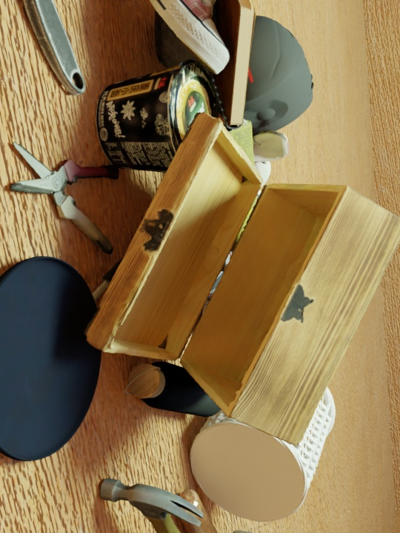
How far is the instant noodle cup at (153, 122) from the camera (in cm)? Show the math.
Edges: (99, 139), (220, 102)
Physical span across the view: about 15.3 cm
Apparent span = sqrt((220 - 99)^2 + (139 - 102)^2) = 127 px
Focal length: about 680 px
Depth = focal length * physical span / apparent span = 680 * 15.3 / 127 = 81.9 cm
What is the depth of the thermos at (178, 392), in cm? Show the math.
Edges: (126, 390), (220, 409)
Physical span across the view: about 13.0 cm
Apparent span = sqrt((220 - 126)^2 + (409 - 390)^2) = 96 px
Depth = focal length * physical span / apparent span = 680 * 13.0 / 96 = 92.1 cm
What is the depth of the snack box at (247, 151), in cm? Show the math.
Edges: (228, 127), (234, 245)
Physical span across the view: about 17.4 cm
Apparent span = sqrt((234 - 228)^2 + (245 - 127)^2) = 118 px
Depth = focal length * physical span / apparent span = 680 * 17.4 / 118 = 100.3 cm
